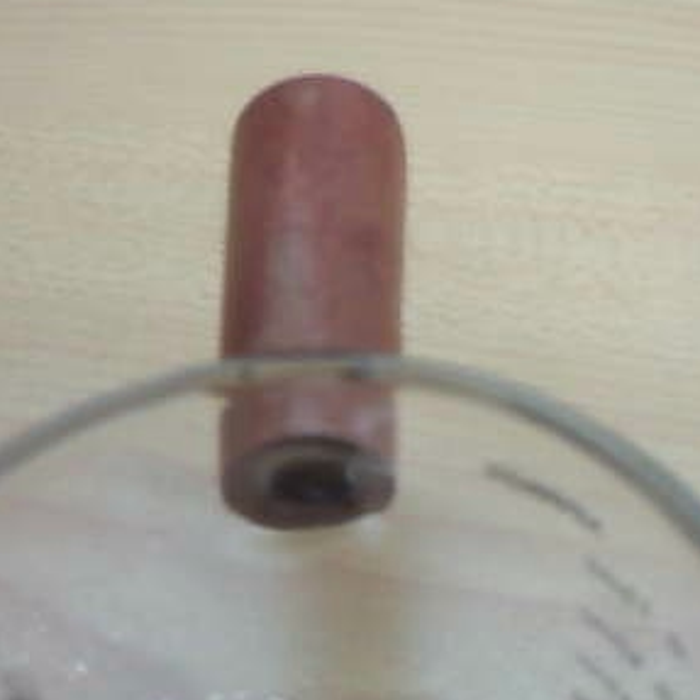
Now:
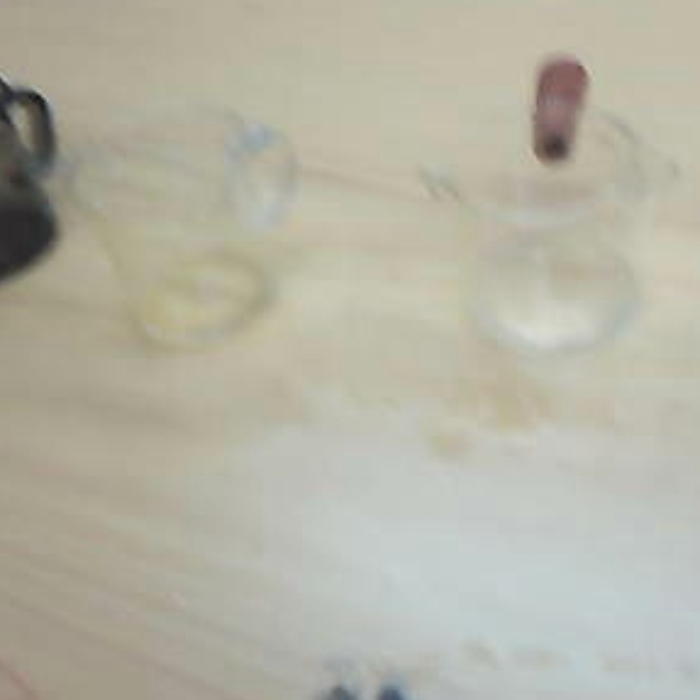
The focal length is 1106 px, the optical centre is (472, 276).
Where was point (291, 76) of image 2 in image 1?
out of view
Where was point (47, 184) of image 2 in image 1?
out of view
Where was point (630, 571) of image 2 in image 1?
out of view
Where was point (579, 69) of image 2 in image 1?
[353, 155]
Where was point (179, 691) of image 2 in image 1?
out of view
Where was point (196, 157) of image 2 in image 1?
out of view
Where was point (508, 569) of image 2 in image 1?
out of view
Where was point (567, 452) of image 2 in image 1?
out of view
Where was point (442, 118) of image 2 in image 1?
out of view
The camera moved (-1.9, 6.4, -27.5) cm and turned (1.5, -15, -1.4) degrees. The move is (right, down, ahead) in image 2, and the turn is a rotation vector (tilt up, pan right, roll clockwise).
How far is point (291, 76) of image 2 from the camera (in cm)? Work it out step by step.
Match in image 1: out of view, so can't triangulate
Estimated depth ≈ 50.1 cm
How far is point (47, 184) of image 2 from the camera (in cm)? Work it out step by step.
Match in image 1: out of view, so can't triangulate
Estimated depth ≈ 45.2 cm
